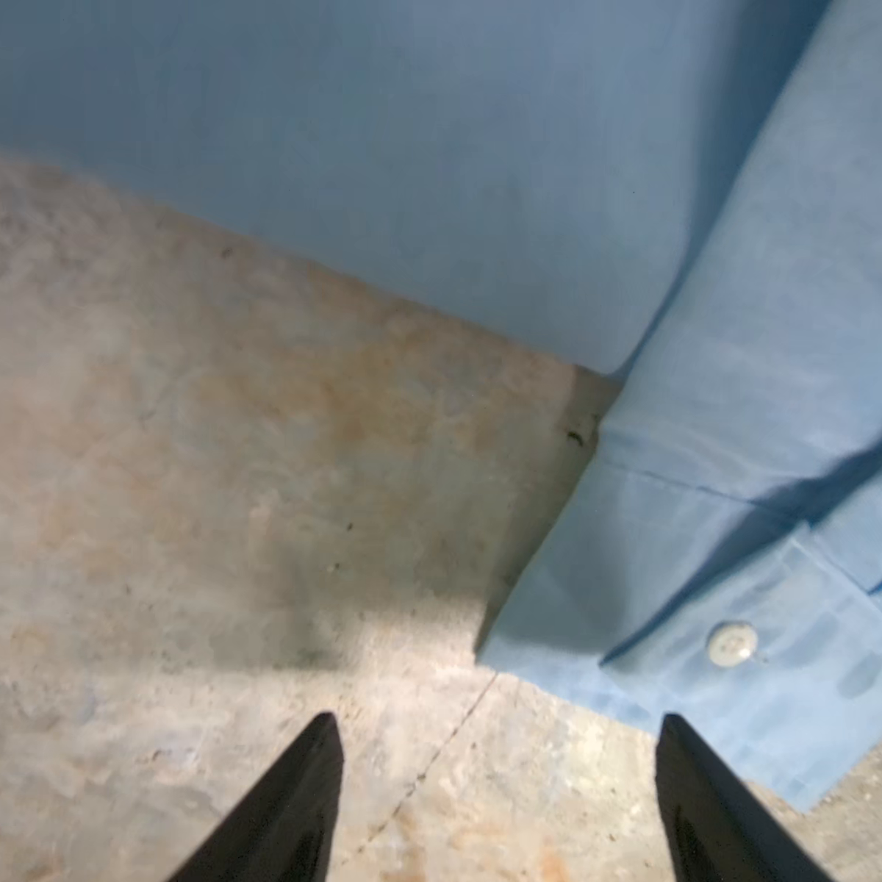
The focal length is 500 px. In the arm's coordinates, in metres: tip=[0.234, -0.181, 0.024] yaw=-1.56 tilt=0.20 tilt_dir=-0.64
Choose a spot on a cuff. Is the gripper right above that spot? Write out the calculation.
Cuff: at (755, 664)
Where the gripper would land: (481, 662)
Error right in the image ≈ 0.062 m
Error up in the image ≈ -0.001 m
Image right, in the arm's axes = (cos(yaw), sin(yaw)) = (cos(-1.56), sin(-1.56)) = (0.011, -1.000)
Image up, in the arm's axes = (-sin(yaw), cos(yaw)) = (1.000, 0.011)
Move = error right × image right + error up × image up = 0.062 × (0.011, -1.000) + (-0.001) × (1.000, 0.011) = (0.000, -0.062) m
Goal = tip + move = (0.234, -0.181) + (0.000, -0.062) = (0.234, -0.243) m
Distance to move = √(0.000² + (-0.062)²) = 0.062 m
Lined up (within 0.02 m)? 0.062 ≥ 0.02, so no
